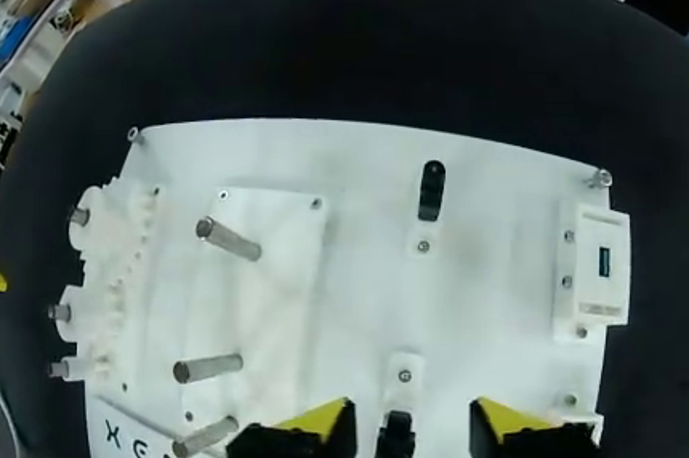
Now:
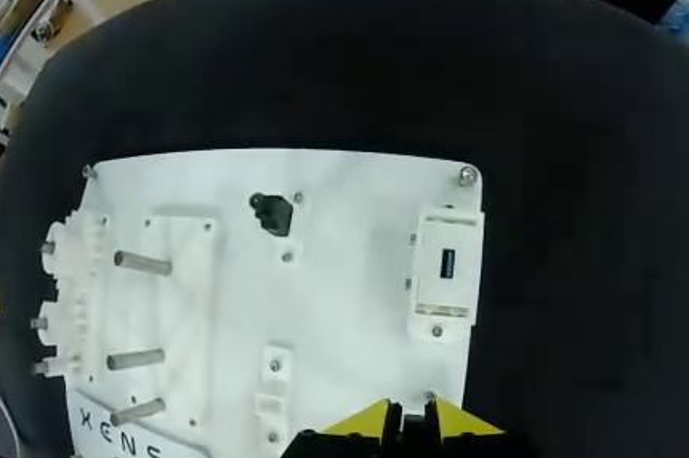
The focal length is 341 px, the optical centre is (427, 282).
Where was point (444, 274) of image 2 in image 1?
[602, 272]
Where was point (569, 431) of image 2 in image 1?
[668, 429]
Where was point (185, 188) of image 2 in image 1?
[274, 160]
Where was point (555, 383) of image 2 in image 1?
[661, 383]
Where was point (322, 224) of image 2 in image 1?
[460, 213]
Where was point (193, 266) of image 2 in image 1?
[292, 251]
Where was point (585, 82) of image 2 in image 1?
[670, 100]
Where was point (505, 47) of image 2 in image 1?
[603, 58]
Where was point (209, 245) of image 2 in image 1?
[316, 227]
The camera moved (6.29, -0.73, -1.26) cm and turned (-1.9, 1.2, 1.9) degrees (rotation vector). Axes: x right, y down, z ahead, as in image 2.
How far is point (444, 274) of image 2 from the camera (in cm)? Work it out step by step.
In image 1: (602, 272)
Lens distortion: too large to triangulate
Depth ≈ 14.3 cm
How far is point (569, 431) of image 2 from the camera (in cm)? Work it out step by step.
In image 1: (668, 429)
Lens distortion: too large to triangulate
Depth ≈ 17.1 cm
